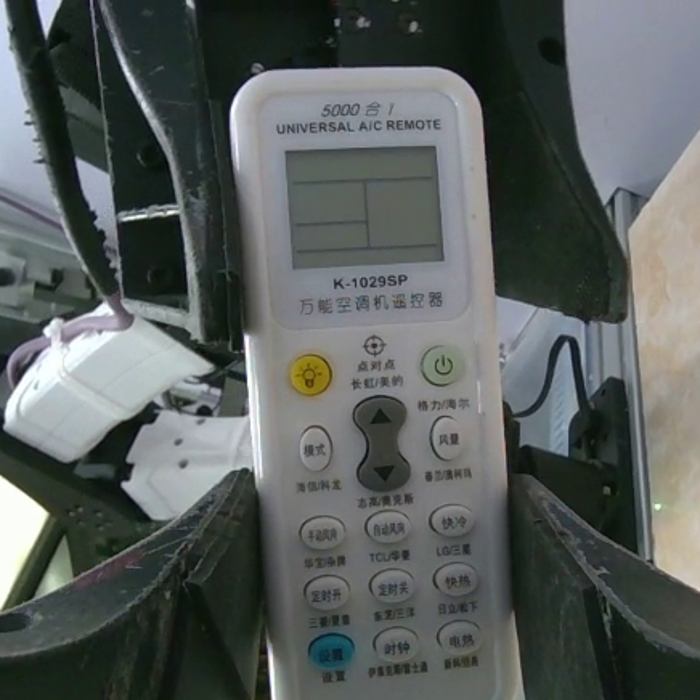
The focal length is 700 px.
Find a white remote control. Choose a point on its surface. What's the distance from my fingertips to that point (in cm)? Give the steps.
Where the fingertips would meet: pixel (389, 486), depth: about 14.9 cm
White remote control: pixel (358, 140), depth: about 13.2 cm
Forward = object depth - fingertip depth = 13.2 - 14.9 = -1.7 cm
Right of the fingertips: about -0.5 cm
Down from the fingertips: about -6.8 cm
Total distance = sqrt(forward^2 + right^2 + down^2) = sqrt((-1.7)^2 + (-0.5)^2 + (-6.8)^2) = 7.0 cm
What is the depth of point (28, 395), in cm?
42.4
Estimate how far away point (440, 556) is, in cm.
13.8
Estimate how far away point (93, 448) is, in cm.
46.3
